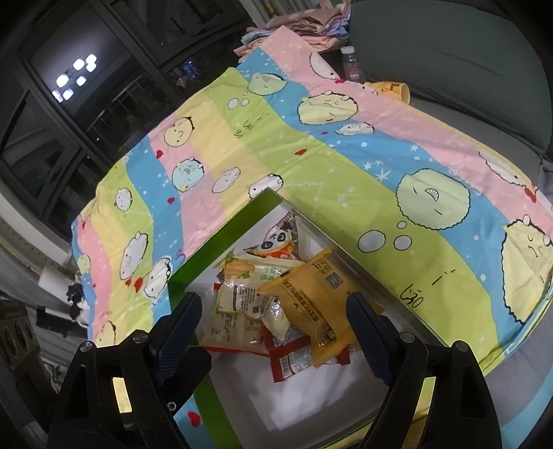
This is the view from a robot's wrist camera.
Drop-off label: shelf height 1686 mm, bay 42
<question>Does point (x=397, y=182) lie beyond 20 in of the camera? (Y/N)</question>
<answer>N</answer>
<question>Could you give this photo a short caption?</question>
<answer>Snack packets in a green-rimmed bin</answer>
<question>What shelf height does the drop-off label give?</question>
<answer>1686 mm</answer>
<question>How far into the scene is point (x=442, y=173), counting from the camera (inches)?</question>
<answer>9.6 in</answer>
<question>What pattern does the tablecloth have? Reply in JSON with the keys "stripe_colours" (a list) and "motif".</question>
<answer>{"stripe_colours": ["pink", "blue", "yellow", "green"], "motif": "cartoon faces"}</answer>
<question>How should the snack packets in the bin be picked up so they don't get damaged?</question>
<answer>Gently, without squeezing hard</answer>
